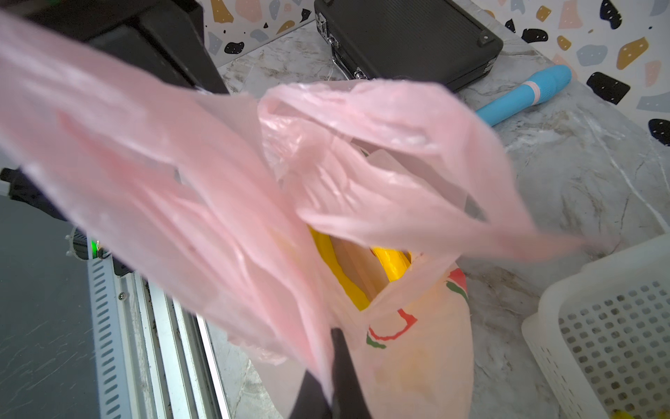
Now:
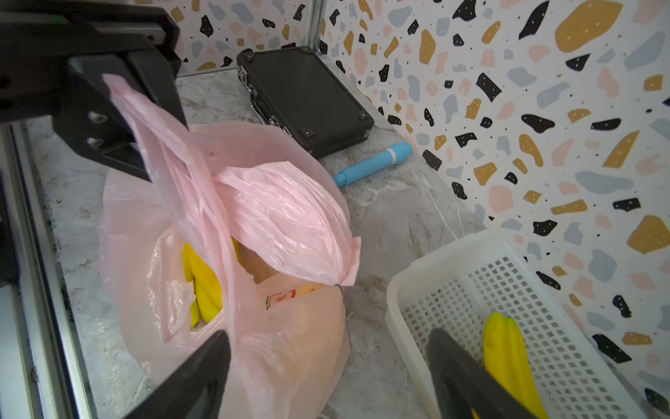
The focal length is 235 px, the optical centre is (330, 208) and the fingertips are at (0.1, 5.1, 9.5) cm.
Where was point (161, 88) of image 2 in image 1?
[188, 54]
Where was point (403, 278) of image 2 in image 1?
[568, 289]
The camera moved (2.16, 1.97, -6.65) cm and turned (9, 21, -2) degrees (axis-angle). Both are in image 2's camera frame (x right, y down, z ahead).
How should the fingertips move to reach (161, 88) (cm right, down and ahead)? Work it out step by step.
Same point in image 1: (188, 54)
Lens distortion: small
With the camera's turn undone = (188, 54) rotated by (-9, -21, 2) degrees = (64, 52)
Disparity in x = 64 - 161 = -97 px
Pixels from centre = 64 - 330 = -266 px
Depth = (focal length * move right - pixels from centre * move ahead) / disparity = (235 * 2.16 - (-266) * (-6.65)) / (-97) = (507.6 - 1768.9) / (-97) = -1261.3 / (-97) = 13.0 cm
Right of the camera ≈ -9.4 cm
Down from the camera ≈ -6.2 cm
Offset = (right, down, depth) - fingertips = (-9.4, -6.2, 13.0) - (0.1, 5.1, 9.5) = (-9.5, -11.3, 3.5) cm
Is that point where the fingertips would close? no
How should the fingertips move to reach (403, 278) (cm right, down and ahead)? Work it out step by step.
Same point in image 1: (568, 289)
Lens distortion: small
With the camera's turn undone = (568, 289) rotated by (-9, -21, 2) degrees = (442, 313)
Disparity in x = 442 - 403 = 39 px
Pixels from centre = 442 - 330 = 112 px
Depth = (focal length * move right - pixels from centre * move ahead) / disparity = (235 * 2.16 - 112 * (-6.65)) / 39 = (507.6 - (-744.8)) / 39 = 1252.4 / 39 = 32.1 cm
Right of the camera ≈ 10.0 cm
Down from the camera ≈ 9.0 cm
Offset = (right, down, depth) - fingertips = (10.0, 9.0, 32.1) - (0.1, 5.1, 9.5) = (9.9, 3.9, 22.6) cm
Is that point where the fingertips would close? no
